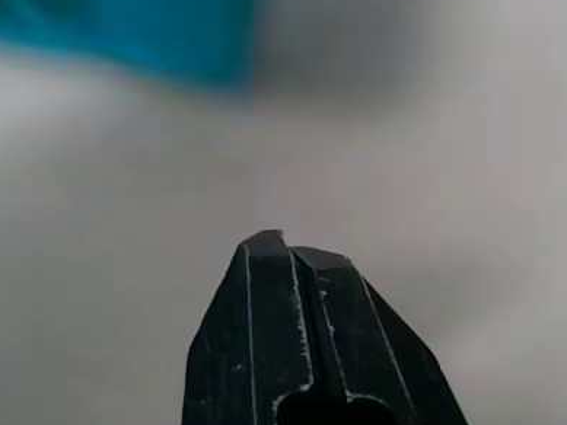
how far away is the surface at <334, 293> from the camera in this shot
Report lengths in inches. 2.9 in or so.
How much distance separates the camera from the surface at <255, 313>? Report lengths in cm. 7.0 cm, roughly.
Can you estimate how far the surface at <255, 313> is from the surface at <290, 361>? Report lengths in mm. Close to 9 mm.
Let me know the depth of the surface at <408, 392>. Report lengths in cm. 6.3 cm from the camera.
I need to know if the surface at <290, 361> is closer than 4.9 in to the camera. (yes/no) yes
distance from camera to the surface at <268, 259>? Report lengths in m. The camera is 0.080 m from the surface at <268, 259>.
